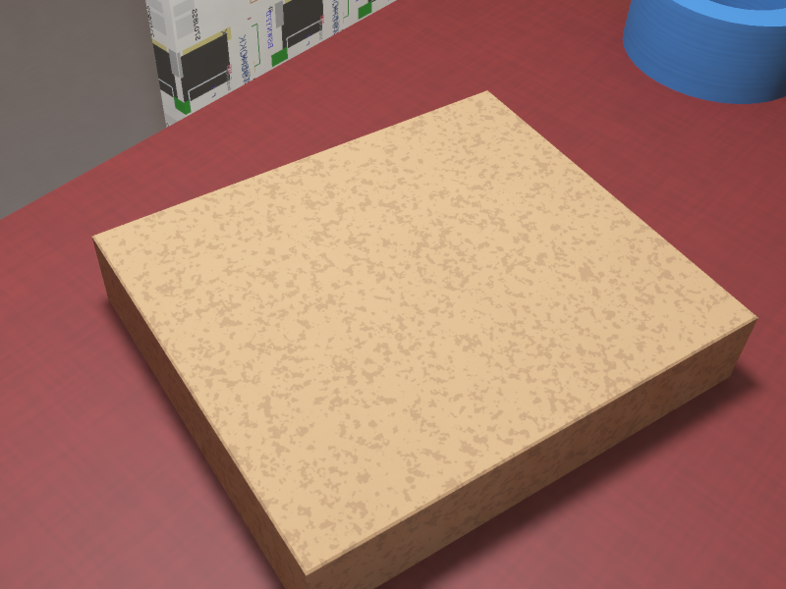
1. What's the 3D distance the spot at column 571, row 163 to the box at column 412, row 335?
12.5 cm.
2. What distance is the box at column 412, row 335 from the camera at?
34.7 cm.
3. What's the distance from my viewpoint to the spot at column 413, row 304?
35.8 cm.
